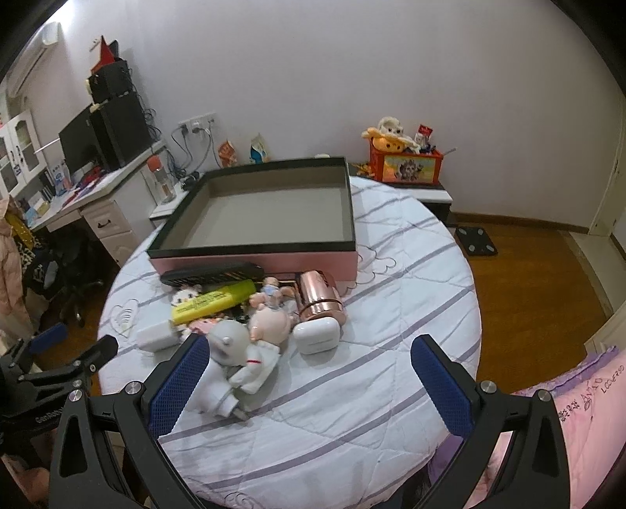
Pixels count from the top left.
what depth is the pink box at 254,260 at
273 mm
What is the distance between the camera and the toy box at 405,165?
953 mm
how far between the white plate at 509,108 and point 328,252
I don't see the white plate anywhere in the frame.
